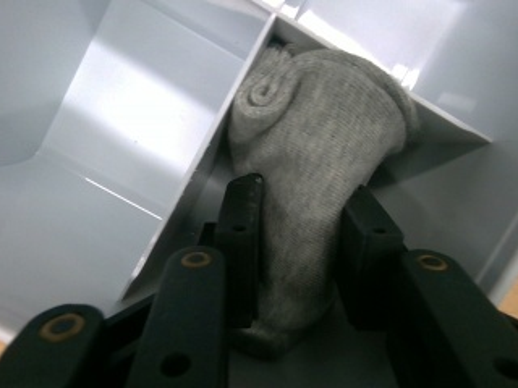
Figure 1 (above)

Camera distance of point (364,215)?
7.9 centimeters.
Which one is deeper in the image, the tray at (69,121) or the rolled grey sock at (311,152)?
The tray.
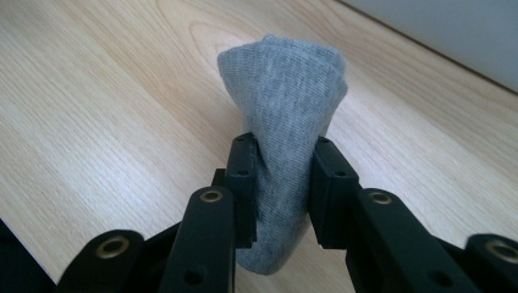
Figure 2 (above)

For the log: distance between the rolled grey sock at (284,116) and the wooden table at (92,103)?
12.0 centimeters.
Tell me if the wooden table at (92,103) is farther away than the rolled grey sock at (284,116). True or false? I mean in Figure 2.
True.
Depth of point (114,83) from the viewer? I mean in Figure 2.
14.5 centimeters.
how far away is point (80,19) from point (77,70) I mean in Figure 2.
3.4 centimeters.
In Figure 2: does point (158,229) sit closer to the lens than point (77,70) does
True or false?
True.
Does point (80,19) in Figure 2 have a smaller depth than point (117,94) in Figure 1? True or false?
False.
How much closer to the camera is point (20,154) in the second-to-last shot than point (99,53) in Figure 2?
2.4 centimeters.
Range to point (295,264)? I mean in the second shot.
12.3 centimeters.
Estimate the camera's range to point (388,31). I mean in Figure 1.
13.2 centimeters.
